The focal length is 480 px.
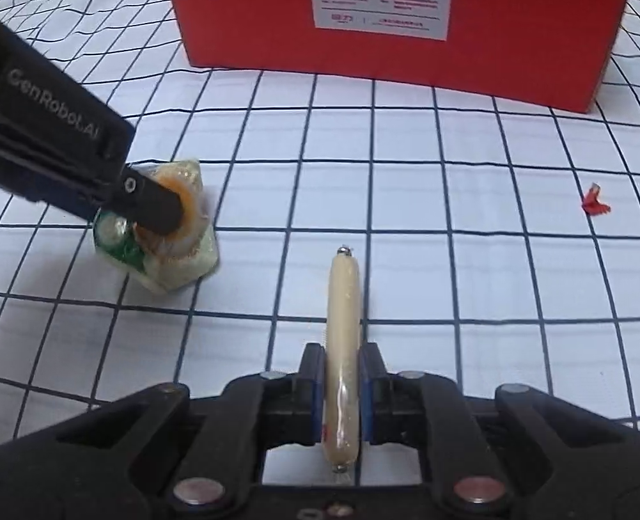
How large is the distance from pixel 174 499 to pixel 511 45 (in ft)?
0.89

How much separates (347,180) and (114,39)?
280 millimetres

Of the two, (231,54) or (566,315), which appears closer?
(566,315)

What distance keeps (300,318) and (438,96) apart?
0.550ft

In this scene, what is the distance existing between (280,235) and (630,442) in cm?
18.2

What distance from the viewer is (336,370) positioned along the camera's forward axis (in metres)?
0.13

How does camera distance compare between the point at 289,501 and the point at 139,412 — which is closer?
the point at 289,501

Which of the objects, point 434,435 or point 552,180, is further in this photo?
point 552,180

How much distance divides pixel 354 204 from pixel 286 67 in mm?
127

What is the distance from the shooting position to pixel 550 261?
8.01 inches

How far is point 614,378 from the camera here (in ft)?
0.55

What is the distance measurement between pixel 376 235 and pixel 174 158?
128 mm

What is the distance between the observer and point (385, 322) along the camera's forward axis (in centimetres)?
19.5

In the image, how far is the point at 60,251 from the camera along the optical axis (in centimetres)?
23.1

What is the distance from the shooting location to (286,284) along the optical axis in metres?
0.21

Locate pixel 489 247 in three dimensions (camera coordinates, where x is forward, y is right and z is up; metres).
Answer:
(0.211, 0.078, 0.006)

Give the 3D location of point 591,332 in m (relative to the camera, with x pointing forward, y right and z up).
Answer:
(0.181, 0.117, -0.032)

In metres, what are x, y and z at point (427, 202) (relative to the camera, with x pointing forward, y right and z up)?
(0.229, 0.053, 0.028)

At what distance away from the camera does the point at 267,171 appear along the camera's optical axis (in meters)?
0.25

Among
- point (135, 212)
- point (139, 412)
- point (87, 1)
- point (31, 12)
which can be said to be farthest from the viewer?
point (31, 12)

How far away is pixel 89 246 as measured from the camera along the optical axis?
0.759 feet

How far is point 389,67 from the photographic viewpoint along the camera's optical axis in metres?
0.28

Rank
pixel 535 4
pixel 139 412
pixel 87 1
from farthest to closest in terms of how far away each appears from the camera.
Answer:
pixel 87 1, pixel 535 4, pixel 139 412
